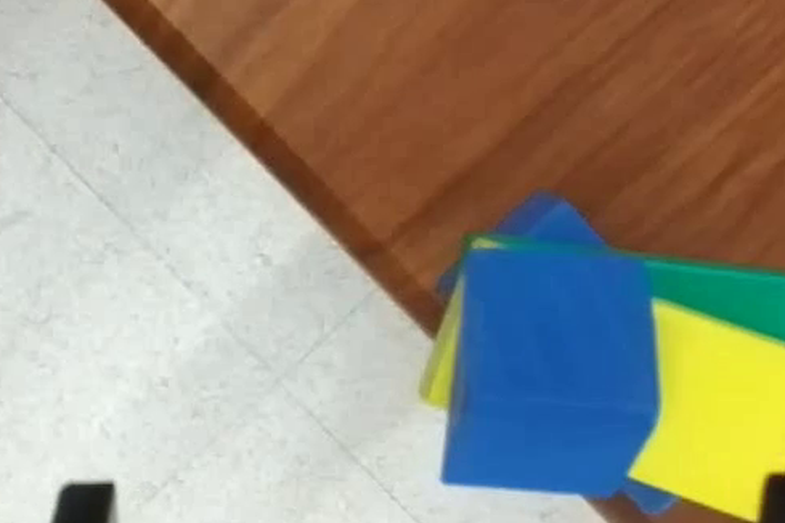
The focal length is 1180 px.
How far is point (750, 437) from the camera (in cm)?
18.3
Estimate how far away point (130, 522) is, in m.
1.105
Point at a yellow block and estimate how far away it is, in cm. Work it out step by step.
Position in the image: (745, 382)
Opposite edges: (687, 498), (745, 331)
Size in pixels = √((745 - 687)² + (498 - 331)²) = 177 px
Physical size ≈ 2.8 cm
Depth = focal length · physical size / size in pixels = 1180 · 2.8 / 177 = 18.7 cm
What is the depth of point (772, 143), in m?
0.250
